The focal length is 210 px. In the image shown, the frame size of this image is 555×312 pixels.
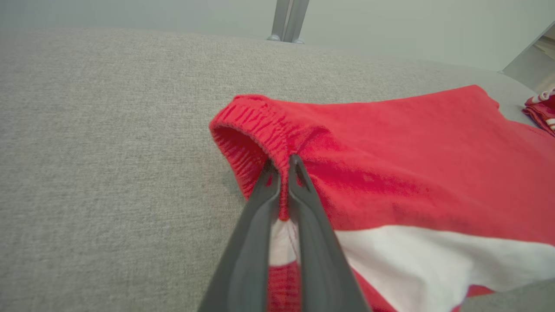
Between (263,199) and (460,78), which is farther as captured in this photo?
(460,78)

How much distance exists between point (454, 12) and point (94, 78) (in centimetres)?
85.2

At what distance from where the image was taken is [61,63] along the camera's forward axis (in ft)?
0.58

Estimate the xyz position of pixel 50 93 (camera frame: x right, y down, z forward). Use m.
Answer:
(-0.173, -0.042, 0.154)

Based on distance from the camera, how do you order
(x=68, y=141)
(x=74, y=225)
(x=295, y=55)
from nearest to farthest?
(x=74, y=225), (x=68, y=141), (x=295, y=55)

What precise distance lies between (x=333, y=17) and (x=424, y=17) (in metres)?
0.27

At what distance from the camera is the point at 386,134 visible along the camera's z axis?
0.16m

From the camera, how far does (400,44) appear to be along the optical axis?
2.112 feet

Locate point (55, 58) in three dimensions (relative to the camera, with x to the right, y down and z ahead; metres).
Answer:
(-0.199, -0.082, 0.180)

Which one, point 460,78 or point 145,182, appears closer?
point 145,182

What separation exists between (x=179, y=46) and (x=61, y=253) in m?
0.21

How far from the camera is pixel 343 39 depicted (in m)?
0.60

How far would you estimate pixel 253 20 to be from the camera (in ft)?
1.73

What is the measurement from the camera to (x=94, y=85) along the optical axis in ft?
0.55

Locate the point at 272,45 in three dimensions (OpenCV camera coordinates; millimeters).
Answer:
(-6, -134, 271)

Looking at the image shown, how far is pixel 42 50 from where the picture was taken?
185 mm

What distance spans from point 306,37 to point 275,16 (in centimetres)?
10.1

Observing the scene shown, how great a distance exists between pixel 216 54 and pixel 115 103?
11.4 centimetres

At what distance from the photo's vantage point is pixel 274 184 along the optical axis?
8.1cm

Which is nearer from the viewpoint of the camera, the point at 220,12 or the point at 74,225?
the point at 74,225

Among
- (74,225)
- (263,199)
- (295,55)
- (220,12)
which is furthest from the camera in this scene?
(220,12)

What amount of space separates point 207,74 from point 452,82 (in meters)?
0.35

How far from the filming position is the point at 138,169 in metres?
0.13
